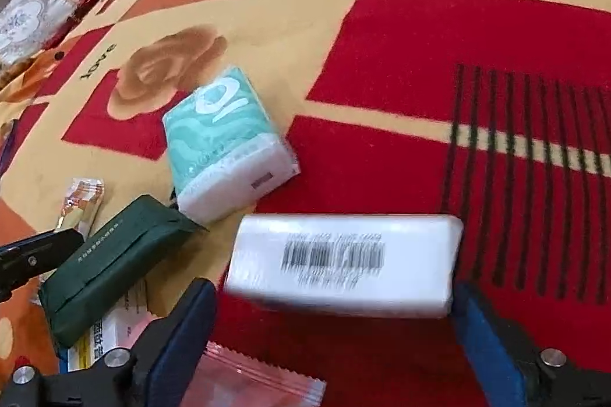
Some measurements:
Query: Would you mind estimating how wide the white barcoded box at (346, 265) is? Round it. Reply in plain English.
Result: The breadth of the white barcoded box at (346, 265) is about 3 centimeters.
